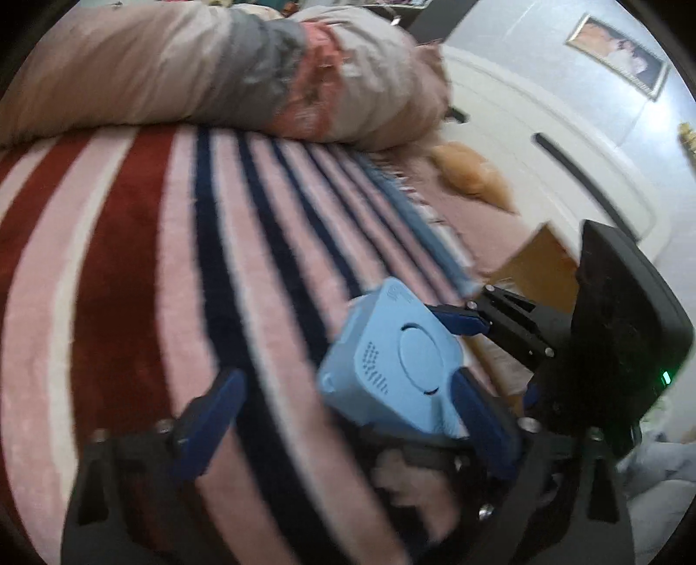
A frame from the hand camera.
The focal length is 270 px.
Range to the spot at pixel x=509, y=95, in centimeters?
I'd say 70.8 centimeters.
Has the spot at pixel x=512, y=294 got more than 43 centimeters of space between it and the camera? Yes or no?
No.
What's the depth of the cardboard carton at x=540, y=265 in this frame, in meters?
Looks like 0.228 meters.
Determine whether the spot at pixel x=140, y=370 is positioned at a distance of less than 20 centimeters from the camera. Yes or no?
Yes.
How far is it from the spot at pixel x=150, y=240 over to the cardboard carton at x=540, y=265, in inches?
approx 15.0 inches
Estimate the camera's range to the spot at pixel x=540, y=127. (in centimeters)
The spot at pixel x=540, y=127 sits about 64.7 centimeters away.
